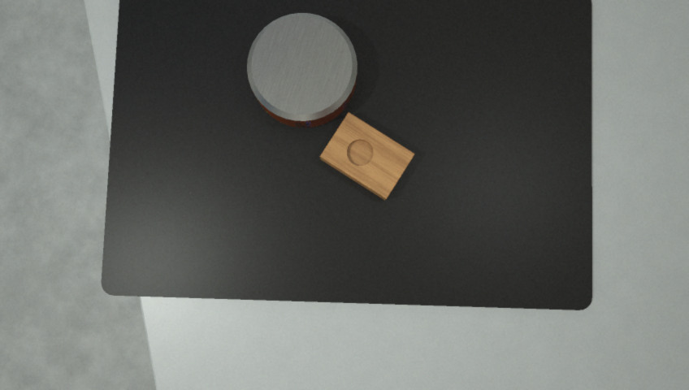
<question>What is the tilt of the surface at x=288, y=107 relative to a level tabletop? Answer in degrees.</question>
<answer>1°</answer>
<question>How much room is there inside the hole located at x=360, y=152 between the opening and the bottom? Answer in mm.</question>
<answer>5 mm</answer>
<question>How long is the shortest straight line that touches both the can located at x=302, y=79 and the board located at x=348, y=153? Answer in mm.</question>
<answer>6 mm</answer>
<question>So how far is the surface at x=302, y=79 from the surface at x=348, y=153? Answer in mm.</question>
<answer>68 mm</answer>
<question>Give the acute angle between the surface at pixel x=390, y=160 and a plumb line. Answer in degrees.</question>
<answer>90°</answer>
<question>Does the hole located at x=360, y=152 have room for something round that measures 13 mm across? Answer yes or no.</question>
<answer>yes</answer>
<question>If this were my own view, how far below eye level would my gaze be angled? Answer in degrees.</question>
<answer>86°</answer>
